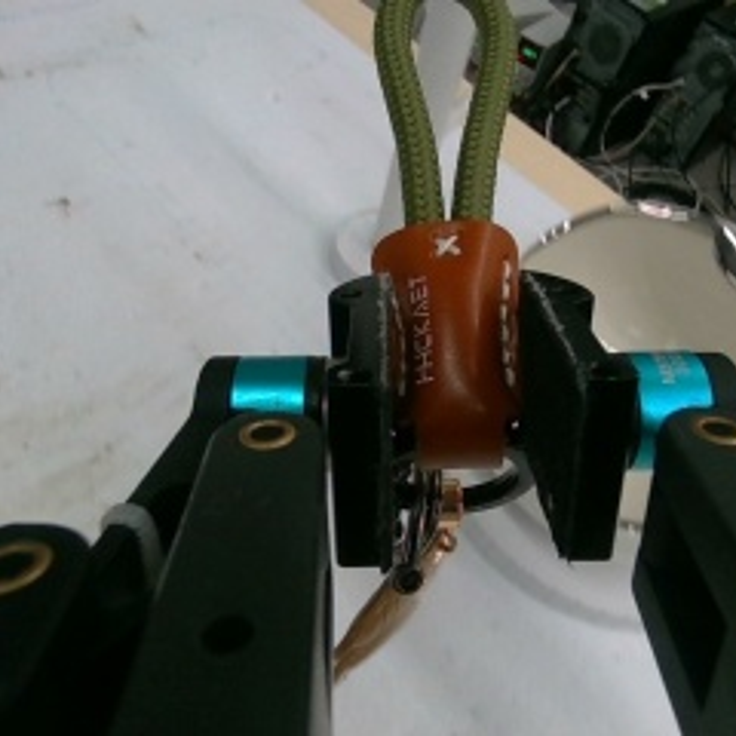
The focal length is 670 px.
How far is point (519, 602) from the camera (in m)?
0.264
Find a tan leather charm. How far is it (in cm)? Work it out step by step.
Position in the image: (449, 262)
Opposite edges: (444, 222), (444, 467)
Apparent span = 467 − 222 = 245 px
True span ≈ 4.2 cm
Distance from the camera = focal length × true span ÷ apparent span = 670 × 4.2 ÷ 245 = 11.5 cm
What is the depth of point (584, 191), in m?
0.464
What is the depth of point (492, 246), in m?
0.115
